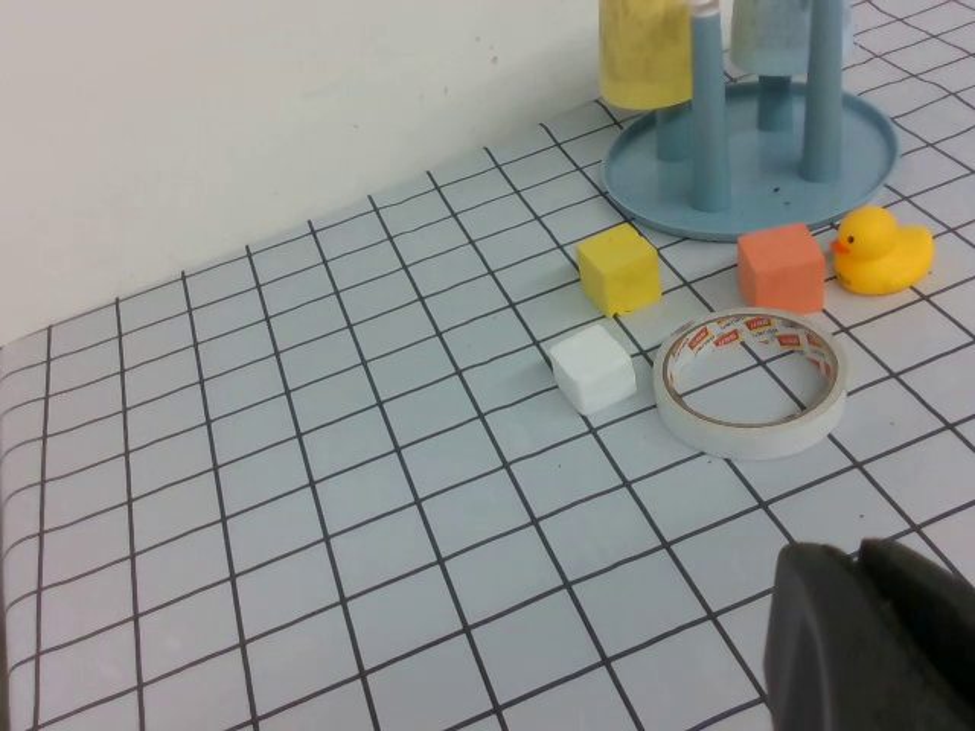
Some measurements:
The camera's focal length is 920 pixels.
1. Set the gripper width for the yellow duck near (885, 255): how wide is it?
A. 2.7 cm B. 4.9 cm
B.
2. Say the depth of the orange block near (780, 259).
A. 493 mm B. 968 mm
A.
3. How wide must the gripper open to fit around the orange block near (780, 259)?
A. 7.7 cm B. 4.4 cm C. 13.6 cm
B.
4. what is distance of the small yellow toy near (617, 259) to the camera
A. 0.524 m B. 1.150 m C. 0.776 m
A.
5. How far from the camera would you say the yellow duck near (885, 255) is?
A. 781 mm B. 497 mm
B.
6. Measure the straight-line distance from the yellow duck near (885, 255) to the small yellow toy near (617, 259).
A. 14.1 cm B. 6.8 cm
A.
